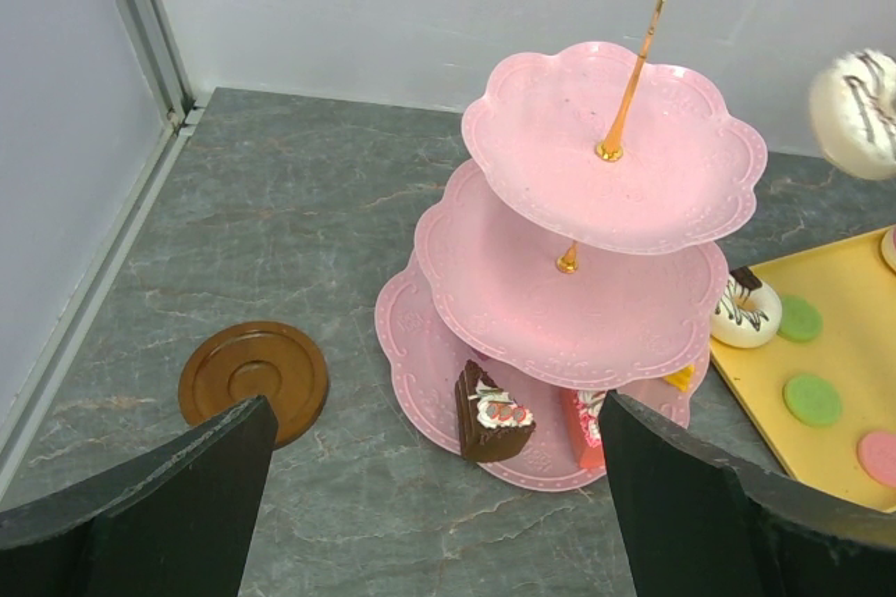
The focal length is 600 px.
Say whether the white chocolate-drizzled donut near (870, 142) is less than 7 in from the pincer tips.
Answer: nope
